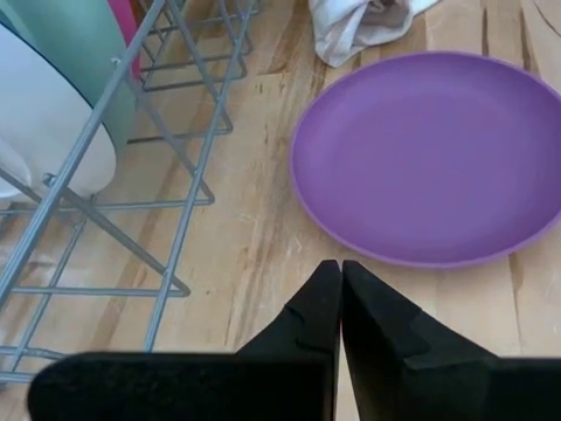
1. Tell which is farther away: the purple plate @ column 438, row 152 or the spot at pixel column 149, row 63.
spot at pixel column 149, row 63
2. In this picture, how far from the camera is the spot at pixel column 368, row 296 in centimeters?
8.1
3. Need depth of the spot at pixel column 530, row 209 from the camera. Give it in centimeters.
23.5
4. How far from the spot at pixel column 530, row 209 is the spot at pixel column 330, row 140 in centimeters?
15.3
